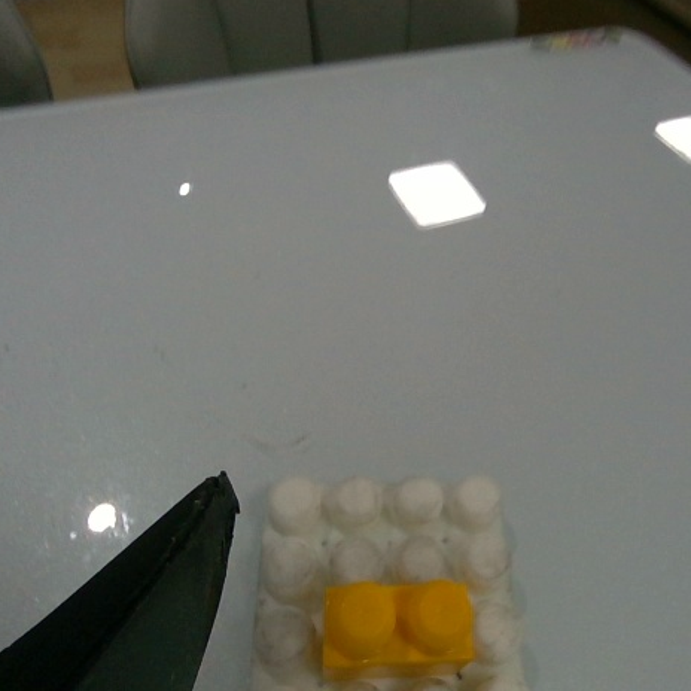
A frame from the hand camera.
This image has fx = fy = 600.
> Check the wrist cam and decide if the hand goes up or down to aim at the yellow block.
Head down to aim at the yellow block.
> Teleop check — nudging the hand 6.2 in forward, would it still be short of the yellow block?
no
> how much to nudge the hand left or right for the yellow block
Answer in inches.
0.3 in to the left, roughly.
